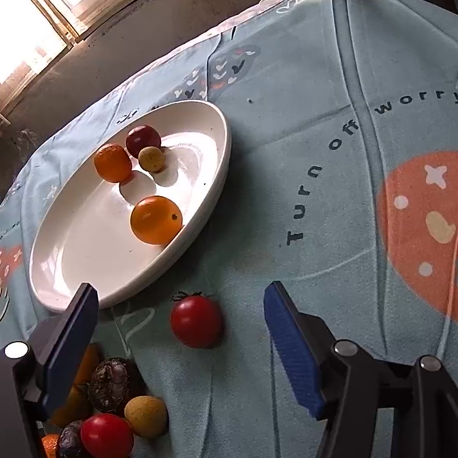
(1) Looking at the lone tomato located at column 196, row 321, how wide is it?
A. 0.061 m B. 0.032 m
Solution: B
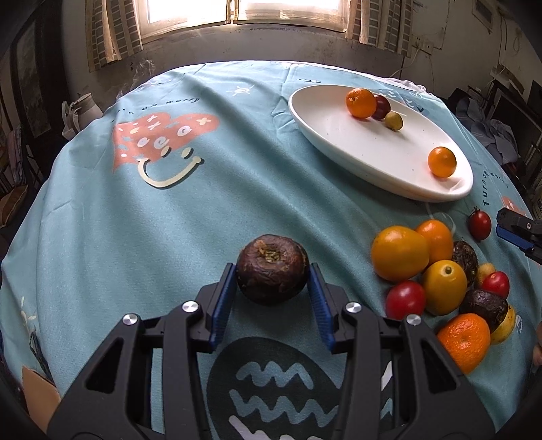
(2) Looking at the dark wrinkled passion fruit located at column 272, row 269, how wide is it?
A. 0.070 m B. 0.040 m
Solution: B
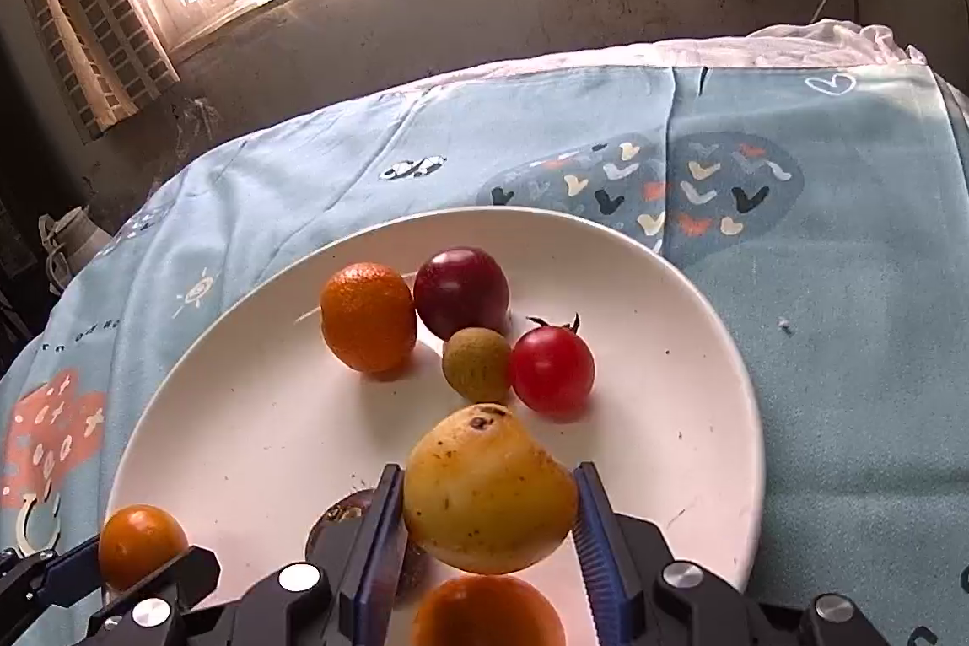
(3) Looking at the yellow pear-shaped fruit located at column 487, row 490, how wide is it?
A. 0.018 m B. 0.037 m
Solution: B
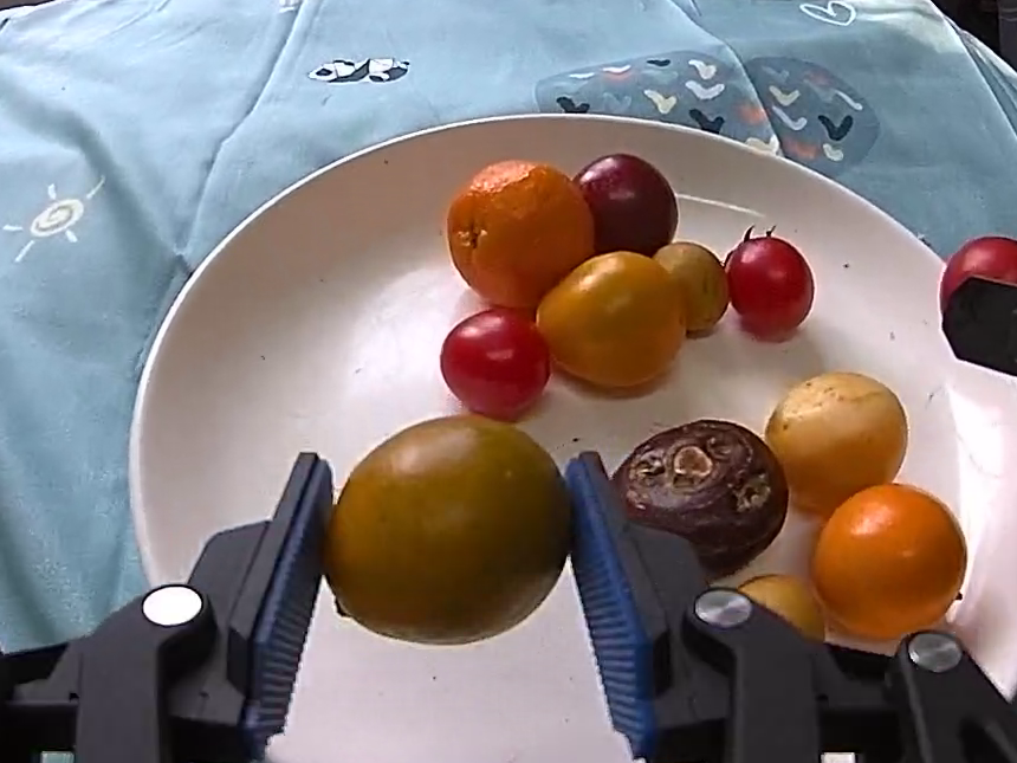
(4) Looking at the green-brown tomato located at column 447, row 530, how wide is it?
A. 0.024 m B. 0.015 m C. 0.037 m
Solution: C
